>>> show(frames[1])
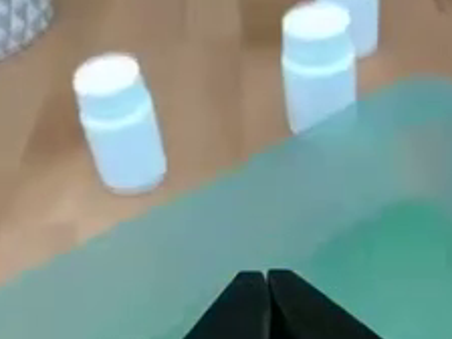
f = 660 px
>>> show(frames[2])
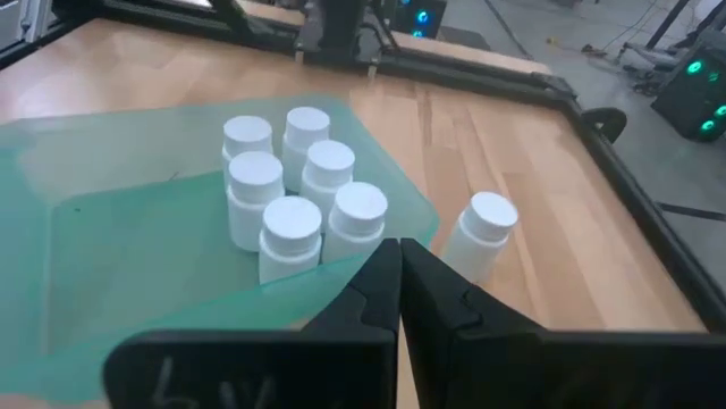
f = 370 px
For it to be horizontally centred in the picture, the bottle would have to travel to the left.
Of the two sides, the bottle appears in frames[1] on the left.
